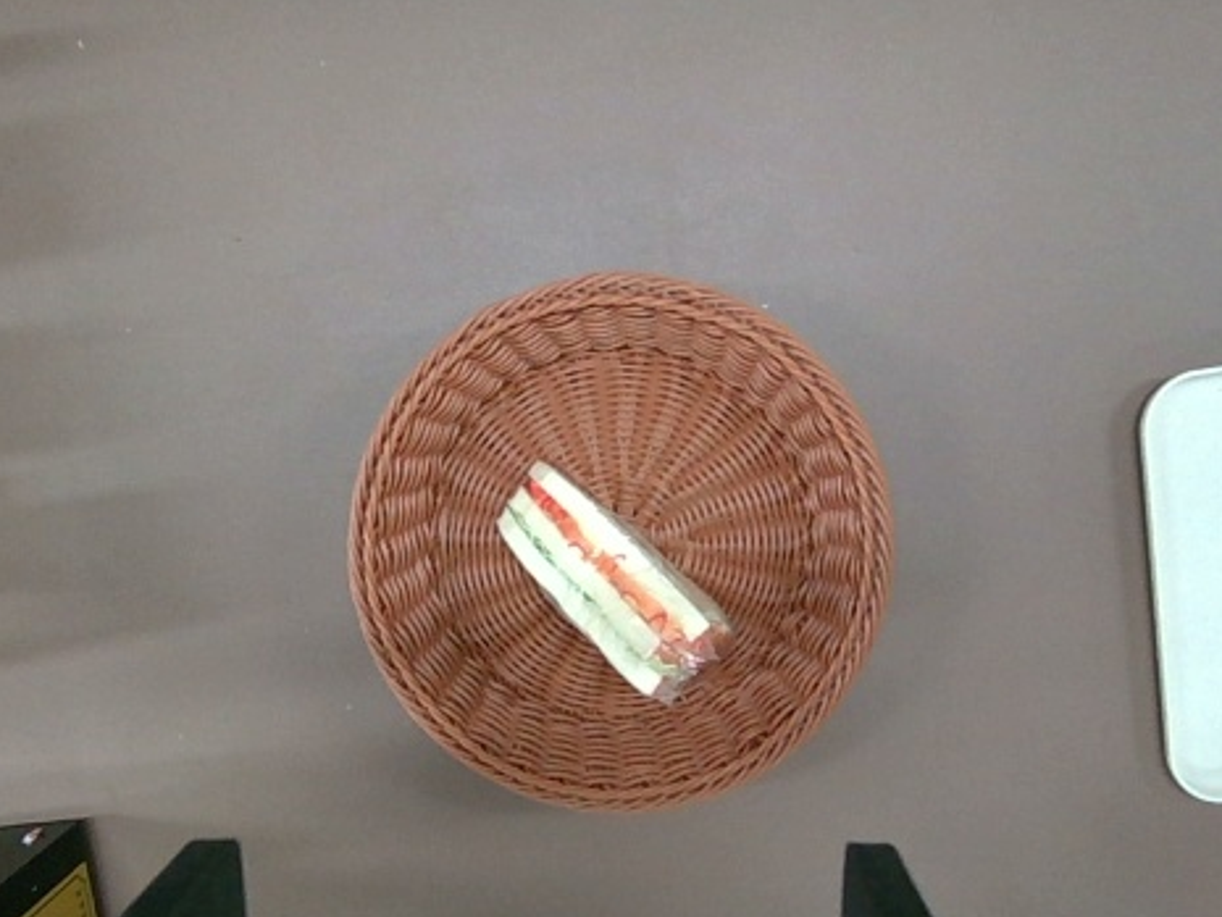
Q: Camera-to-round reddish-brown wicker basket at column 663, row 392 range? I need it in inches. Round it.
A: about 23 inches
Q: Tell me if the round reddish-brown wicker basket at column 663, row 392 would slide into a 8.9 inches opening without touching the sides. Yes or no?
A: no
